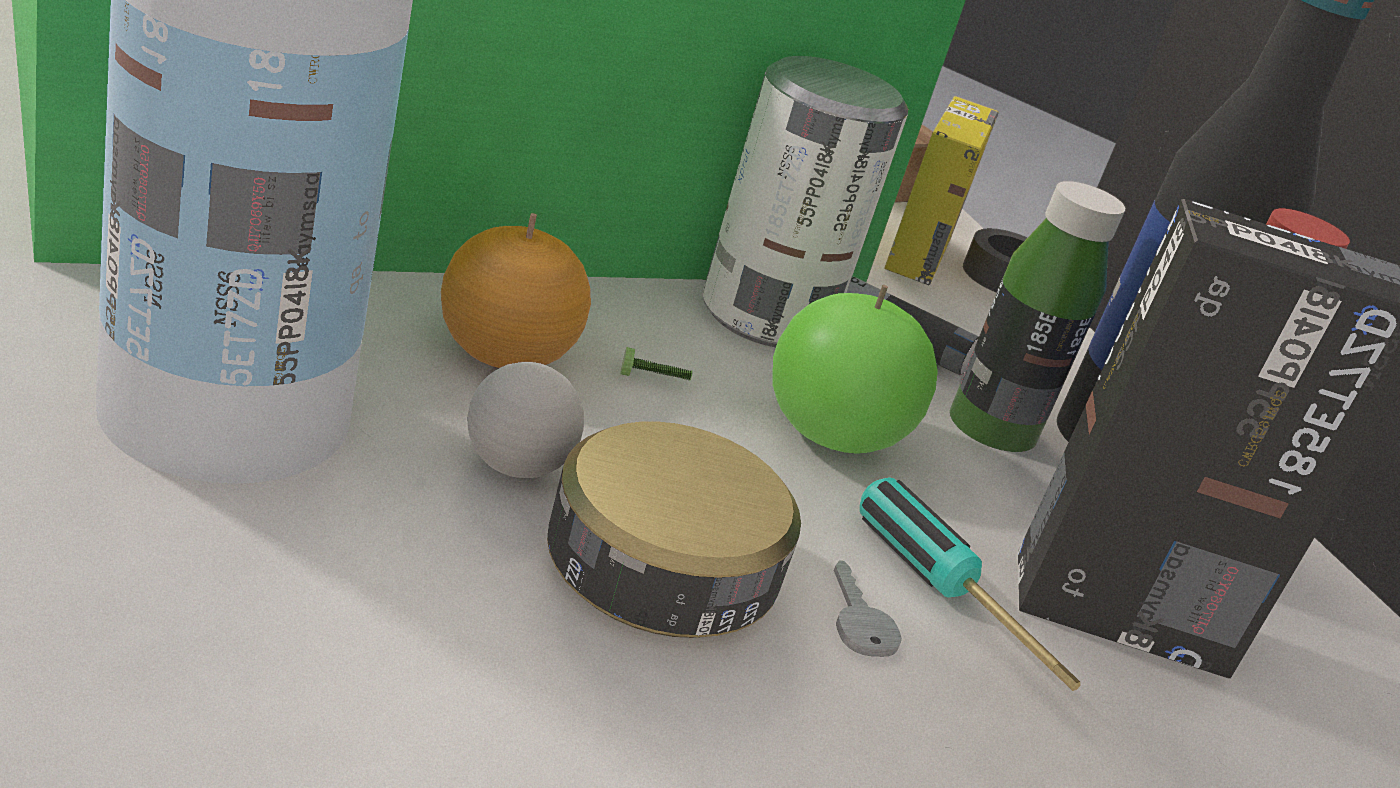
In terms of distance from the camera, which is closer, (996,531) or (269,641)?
(269,641)

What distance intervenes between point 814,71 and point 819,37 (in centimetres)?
3.0

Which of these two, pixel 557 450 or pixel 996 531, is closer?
pixel 557 450

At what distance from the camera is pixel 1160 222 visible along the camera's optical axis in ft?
1.991

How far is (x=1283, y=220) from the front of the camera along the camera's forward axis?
1.768 feet

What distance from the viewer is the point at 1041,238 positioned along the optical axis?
600mm

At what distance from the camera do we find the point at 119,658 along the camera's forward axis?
0.406 metres

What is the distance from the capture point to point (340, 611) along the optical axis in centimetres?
44.4

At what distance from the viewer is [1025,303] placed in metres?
0.605

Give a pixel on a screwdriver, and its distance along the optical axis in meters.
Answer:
[940, 556], 0.524 meters

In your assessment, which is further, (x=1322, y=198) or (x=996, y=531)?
(x=1322, y=198)

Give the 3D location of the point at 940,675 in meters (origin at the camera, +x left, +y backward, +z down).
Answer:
(-0.084, -0.492, 0.098)

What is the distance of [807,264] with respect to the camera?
63.9cm

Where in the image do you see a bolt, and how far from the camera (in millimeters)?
(651, 366), 607 millimeters

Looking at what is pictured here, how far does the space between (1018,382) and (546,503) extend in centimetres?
22.4

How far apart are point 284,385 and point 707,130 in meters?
0.264

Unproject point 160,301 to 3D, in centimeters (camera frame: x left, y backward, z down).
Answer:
(17.0, -44.7, -2.9)

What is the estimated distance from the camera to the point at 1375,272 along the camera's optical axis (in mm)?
473

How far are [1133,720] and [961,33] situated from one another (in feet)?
13.001
